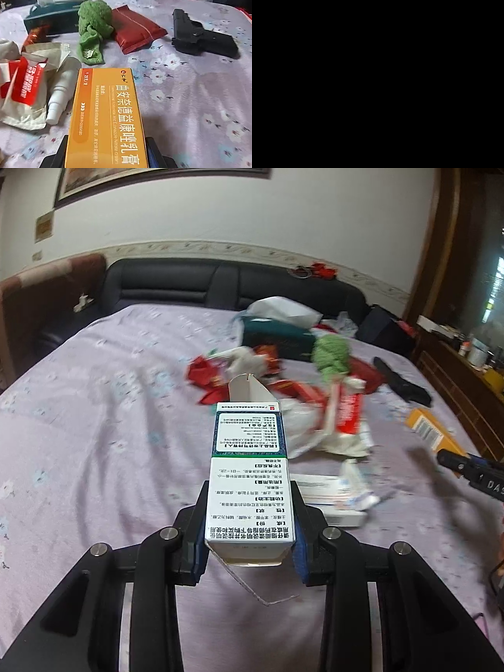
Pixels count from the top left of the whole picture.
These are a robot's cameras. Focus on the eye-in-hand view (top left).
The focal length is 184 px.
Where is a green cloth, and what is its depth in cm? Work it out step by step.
Location: (94, 27)
Edges: (78, 31), (114, 32)
Span in pixels = sqrt((114 - 78)^2 + (32 - 31)^2) = 36 px
Real span ≈ 6.3 cm
Depth = focal length * real span / span in pixels = 184 * 6.3 / 36 = 32.2 cm
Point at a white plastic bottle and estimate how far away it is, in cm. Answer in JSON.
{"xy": [60, 96], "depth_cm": 21.1}
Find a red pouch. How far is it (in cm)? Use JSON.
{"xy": [135, 30], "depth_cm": 30.1}
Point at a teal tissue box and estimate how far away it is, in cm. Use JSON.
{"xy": [51, 18], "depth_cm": 34.6}
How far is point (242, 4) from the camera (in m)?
0.778
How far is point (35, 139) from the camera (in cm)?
19.2
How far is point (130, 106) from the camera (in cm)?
12.2
